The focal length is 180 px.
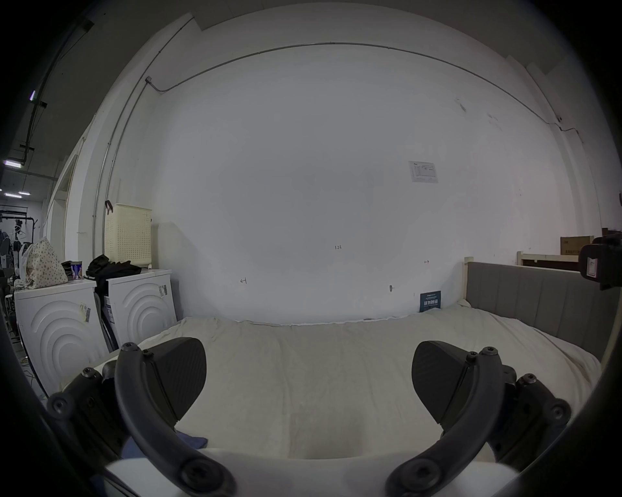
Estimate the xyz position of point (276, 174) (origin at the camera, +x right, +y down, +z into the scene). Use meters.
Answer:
(-0.236, -0.507, 1.172)

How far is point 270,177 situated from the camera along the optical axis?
117.5 centimetres

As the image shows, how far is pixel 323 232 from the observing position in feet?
3.78

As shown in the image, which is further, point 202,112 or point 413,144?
point 202,112

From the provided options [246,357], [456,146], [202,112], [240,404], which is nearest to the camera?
[240,404]

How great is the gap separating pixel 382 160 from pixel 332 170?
366 mm

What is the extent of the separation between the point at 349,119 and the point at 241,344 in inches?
62.68

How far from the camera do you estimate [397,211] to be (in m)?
1.11

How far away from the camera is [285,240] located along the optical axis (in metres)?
1.17

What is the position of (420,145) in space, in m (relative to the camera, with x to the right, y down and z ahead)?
(0.819, -0.790, 1.092)

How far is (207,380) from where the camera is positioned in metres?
0.47

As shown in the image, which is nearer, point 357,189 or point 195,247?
point 357,189

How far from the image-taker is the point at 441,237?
3.569ft

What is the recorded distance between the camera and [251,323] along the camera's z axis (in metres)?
1.06

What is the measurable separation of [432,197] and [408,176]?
0.23 metres

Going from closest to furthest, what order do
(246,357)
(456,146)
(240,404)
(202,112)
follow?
(240,404) < (246,357) < (456,146) < (202,112)

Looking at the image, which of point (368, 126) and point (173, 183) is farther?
point (173, 183)

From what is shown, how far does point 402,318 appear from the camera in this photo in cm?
102.4

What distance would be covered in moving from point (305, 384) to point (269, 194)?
1087 mm

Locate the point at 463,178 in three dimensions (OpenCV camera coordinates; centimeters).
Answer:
(119.8, -56.1, 106.4)

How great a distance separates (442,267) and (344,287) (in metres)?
0.72

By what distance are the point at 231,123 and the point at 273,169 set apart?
628 mm

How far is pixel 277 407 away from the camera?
39.3cm
